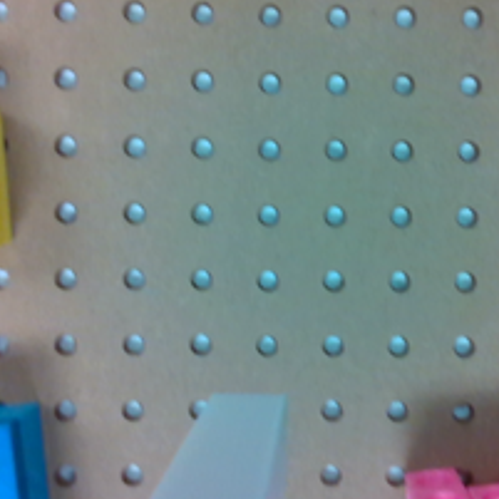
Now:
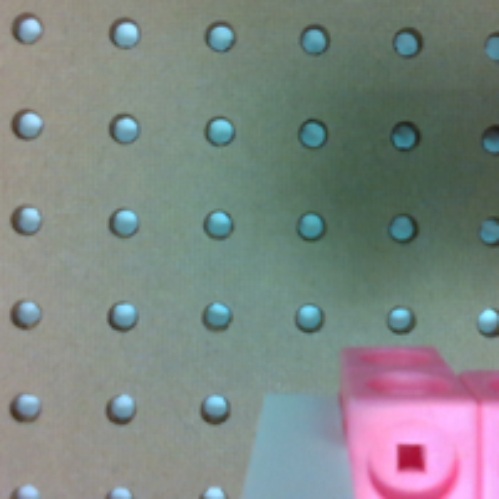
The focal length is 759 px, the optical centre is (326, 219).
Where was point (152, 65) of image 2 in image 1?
[286, 302]
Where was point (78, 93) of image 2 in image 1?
[235, 323]
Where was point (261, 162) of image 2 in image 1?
[363, 368]
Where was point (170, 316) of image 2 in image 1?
[299, 477]
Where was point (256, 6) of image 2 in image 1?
[359, 259]
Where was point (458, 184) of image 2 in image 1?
out of view
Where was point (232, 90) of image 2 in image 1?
[341, 318]
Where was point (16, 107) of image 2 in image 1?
[193, 334]
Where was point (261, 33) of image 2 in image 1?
[362, 278]
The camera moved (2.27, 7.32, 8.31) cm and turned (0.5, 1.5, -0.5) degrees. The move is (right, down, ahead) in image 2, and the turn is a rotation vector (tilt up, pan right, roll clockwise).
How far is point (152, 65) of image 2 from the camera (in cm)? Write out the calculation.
Match in image 1: (286, 302)
Lens distortion: small
With the camera's turn undone = (286, 302) rotated by (-0.5, -1.5, 0.5) degrees = (265, 308)
Parallax in y = 308 - 65 = 243 px
Pixels from centre = 308 - 219 = 89 px
Depth = (focal length * move down - pixels from centre * move ahead) / parallax = (759 * 7.32 - 89 * 8.31) / 243 = (5555.88 - 739.59) / 243 = 4816.29 / 243 = 19.8 cm
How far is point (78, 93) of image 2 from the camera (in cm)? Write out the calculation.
Match in image 1: (235, 323)
Lens distortion: small
With the camera's turn undone = (235, 323) rotated by (-0.5, -1.5, 0.5) degrees = (214, 329)
Parallax in y = 329 - 93 = 236 px
Pixels from centre = 329 - 219 = 110 px
Depth = (focal length * move down - pixels from centre * move ahead) / parallax = (759 * 7.32 - 110 * 8.31) / 236 = (5555.88 - 914.1) / 236 = 4641.78 / 236 = 19.7 cm
